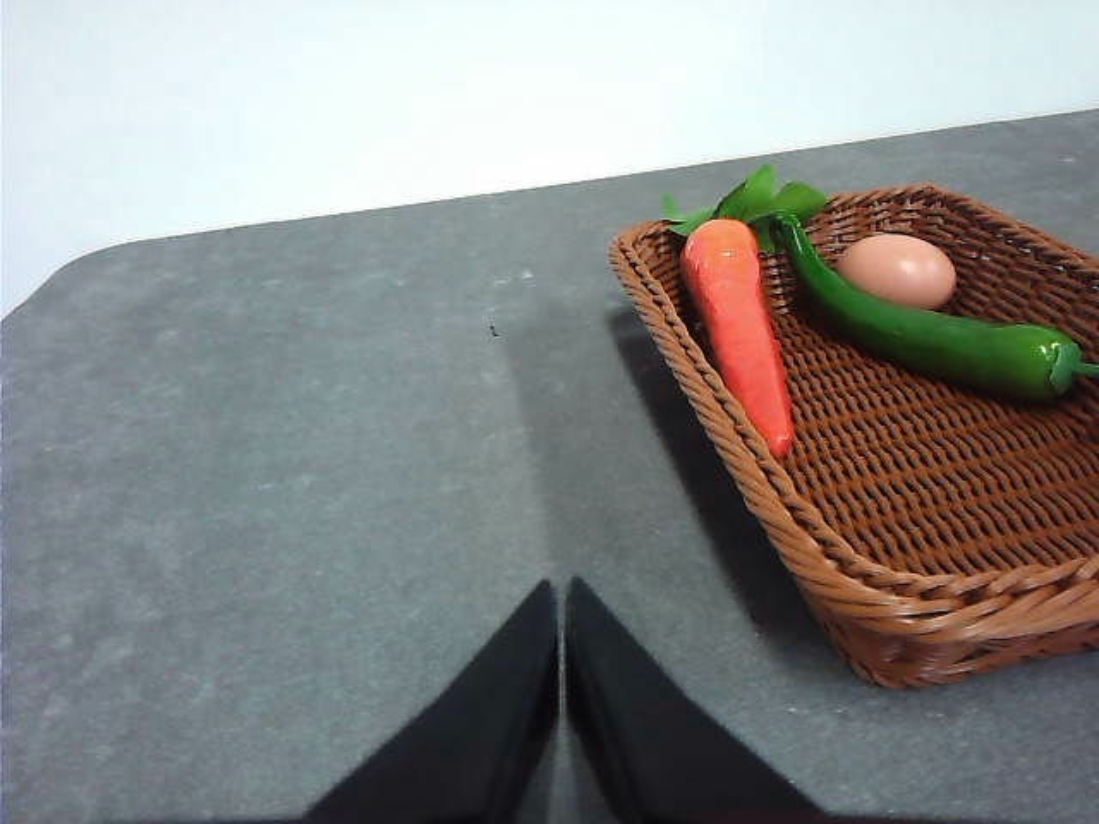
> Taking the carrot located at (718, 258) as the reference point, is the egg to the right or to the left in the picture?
right
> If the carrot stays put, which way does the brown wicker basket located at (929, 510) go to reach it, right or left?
left
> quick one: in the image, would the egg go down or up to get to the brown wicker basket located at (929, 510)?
down
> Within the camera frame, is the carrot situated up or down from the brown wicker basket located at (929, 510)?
up
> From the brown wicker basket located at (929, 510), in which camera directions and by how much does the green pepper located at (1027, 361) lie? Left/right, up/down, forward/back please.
right 5.2 centimeters, up 5.8 centimeters, forward 2.6 centimeters
